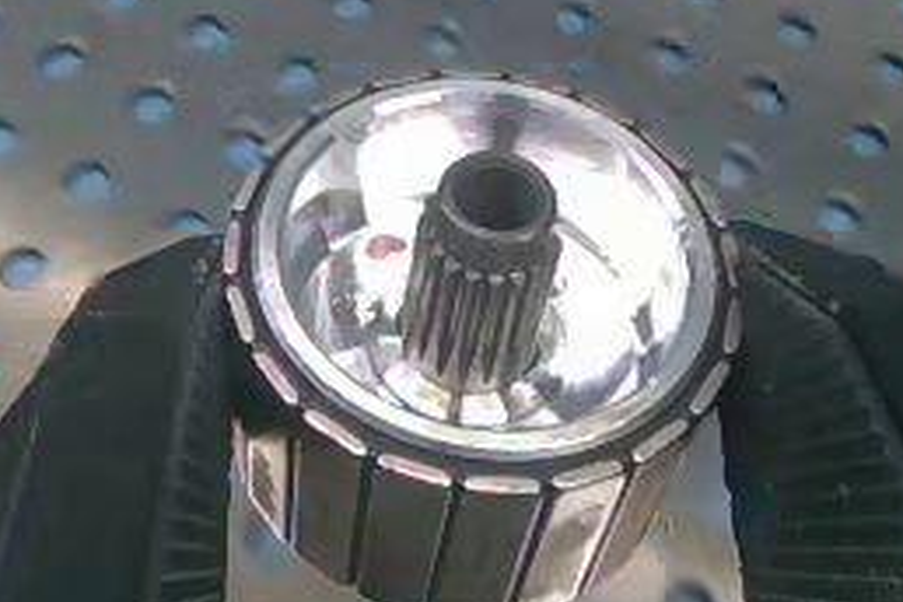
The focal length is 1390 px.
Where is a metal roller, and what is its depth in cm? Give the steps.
Position in the image: (474, 334)
Endpoints: (243, 348), (729, 348)
Apparent size = 729 - 243 = 486 px
True size ≈ 3.2 cm
Distance from the camera = focal length × true size / apparent size = 1390 × 3.2 / 486 = 9.2 cm
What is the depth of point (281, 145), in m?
0.10
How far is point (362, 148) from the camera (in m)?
0.10
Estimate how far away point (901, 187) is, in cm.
21.2
